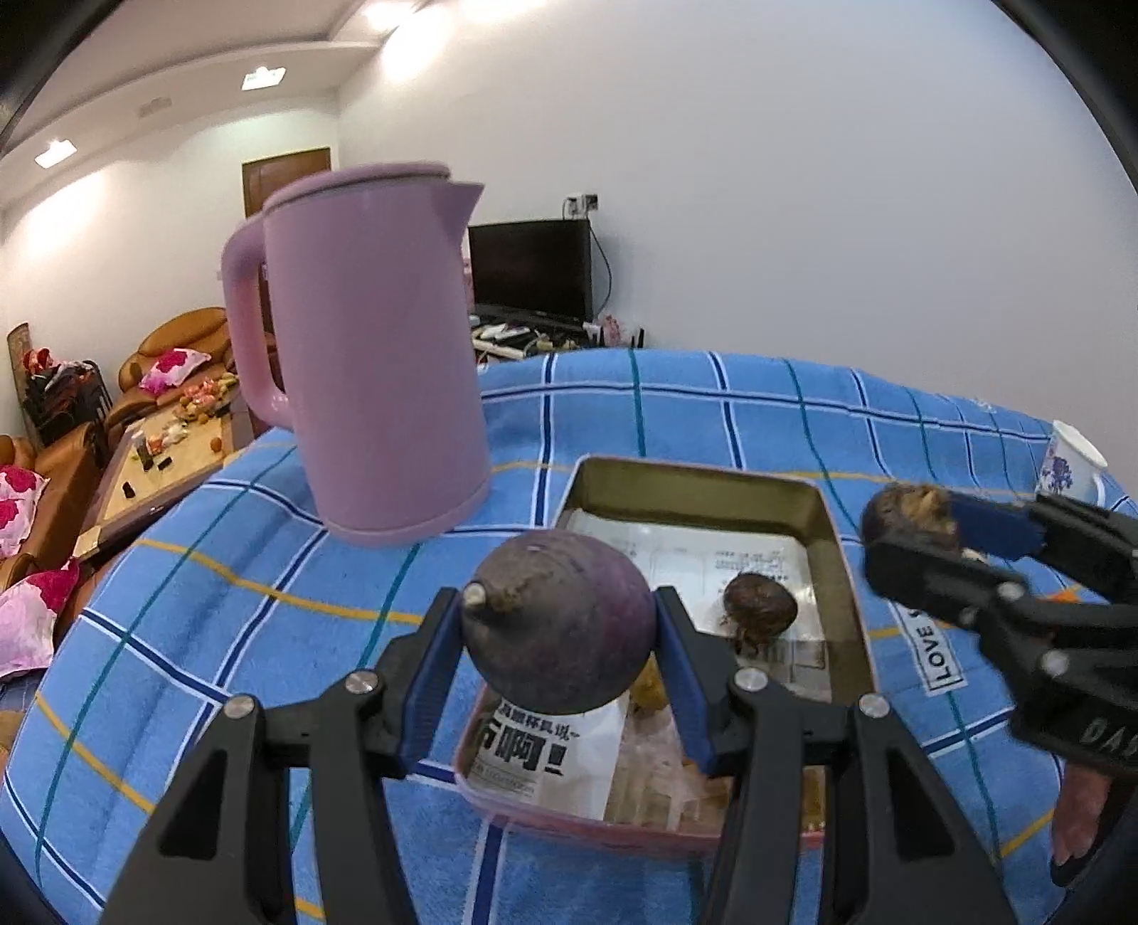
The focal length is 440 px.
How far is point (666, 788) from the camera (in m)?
0.14
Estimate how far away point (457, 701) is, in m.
0.18
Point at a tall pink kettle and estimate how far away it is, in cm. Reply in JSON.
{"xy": [361, 248], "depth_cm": 17.6}
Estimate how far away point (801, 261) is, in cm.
109.5
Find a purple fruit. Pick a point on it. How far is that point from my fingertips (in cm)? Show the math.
Where the fingertips would meet: at (557, 600), depth ≈ 13.1 cm
Purple fruit: at (559, 611), depth ≈ 9.1 cm
Forward = object depth - fingertip depth = 9.1 - 13.1 = -4.0 cm
Right of the fingertips ≈ 0.1 cm
Down from the fingertips ≈ -0.8 cm
Total distance = √(forward² + right² + down²) = √((-4.0)² + 0.1² + (-0.8)²) = 4.1 cm
